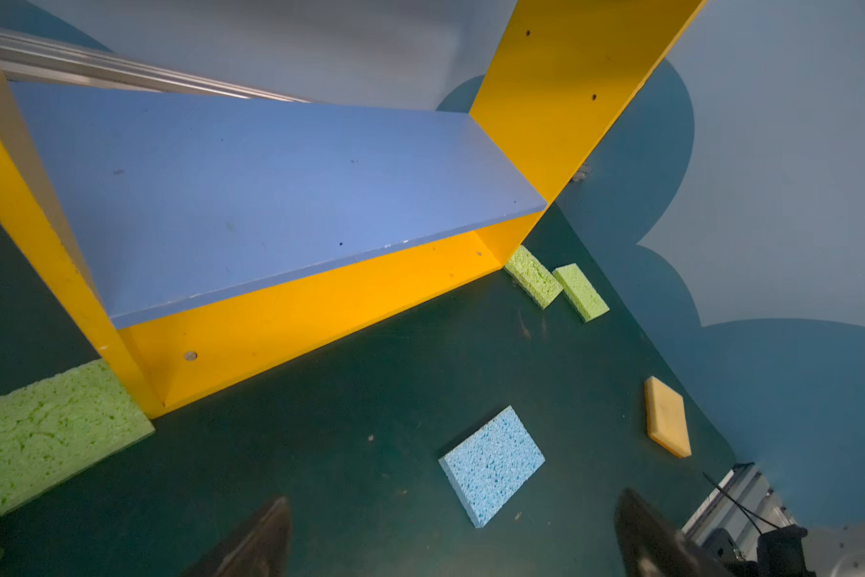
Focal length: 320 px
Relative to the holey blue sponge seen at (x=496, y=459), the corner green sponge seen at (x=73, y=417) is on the left in the image.
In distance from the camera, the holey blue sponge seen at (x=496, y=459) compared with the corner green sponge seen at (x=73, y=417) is farther.
